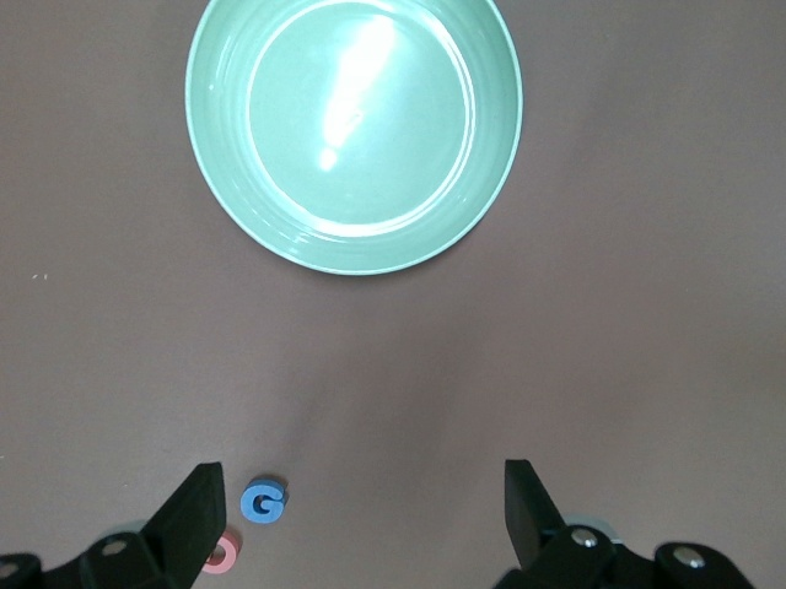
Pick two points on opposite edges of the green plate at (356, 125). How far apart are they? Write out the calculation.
Real span ≈ 19.4 cm
Opposite edges: (190, 137), (518, 137)
Span in pixels = 518 − 190 = 328 px
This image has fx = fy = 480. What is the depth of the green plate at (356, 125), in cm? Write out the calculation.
Distance = focal length × real span ÷ span in pixels = 480 × 19.4 ÷ 328 = 28.4 cm
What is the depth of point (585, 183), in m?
0.319
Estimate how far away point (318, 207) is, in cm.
31.0
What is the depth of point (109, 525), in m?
0.349
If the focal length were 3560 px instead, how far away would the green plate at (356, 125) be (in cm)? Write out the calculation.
Distance = focal length × real span ÷ span in pixels = 3560 × 19.4 ÷ 328 = 210.6 cm
